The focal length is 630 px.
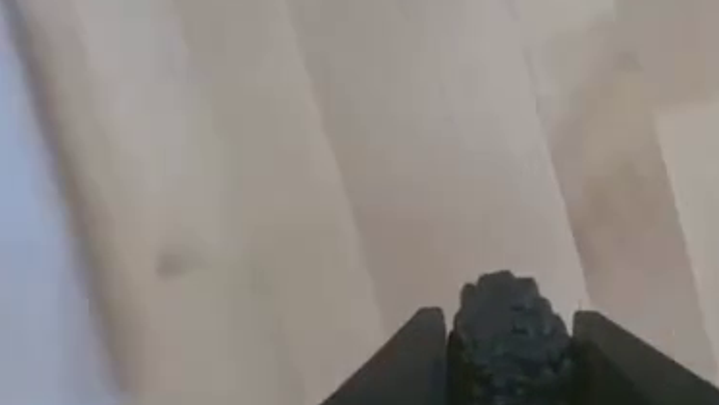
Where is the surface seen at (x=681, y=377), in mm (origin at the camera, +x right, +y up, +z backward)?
(41, -22, -73)

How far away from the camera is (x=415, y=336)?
95mm

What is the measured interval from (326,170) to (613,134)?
0.412 ft

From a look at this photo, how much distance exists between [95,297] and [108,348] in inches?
0.94

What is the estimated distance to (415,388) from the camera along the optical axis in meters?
0.08

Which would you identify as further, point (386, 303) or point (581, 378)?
point (386, 303)

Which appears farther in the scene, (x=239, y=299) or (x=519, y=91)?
(x=239, y=299)

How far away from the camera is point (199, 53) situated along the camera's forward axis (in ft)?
0.96

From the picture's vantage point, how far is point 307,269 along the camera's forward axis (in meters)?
0.29

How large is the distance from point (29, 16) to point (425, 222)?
0.641 feet

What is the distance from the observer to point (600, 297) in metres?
0.26

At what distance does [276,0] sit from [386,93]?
2.42 inches

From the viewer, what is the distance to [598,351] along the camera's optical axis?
0.277 feet

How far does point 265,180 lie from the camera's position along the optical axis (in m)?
0.29

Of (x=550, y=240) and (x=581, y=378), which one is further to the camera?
(x=550, y=240)

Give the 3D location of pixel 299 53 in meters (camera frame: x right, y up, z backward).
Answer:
(-0.024, 0.064, -0.284)

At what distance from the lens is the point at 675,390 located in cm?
6.9

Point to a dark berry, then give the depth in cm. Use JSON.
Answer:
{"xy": [513, 363], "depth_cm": 9.2}
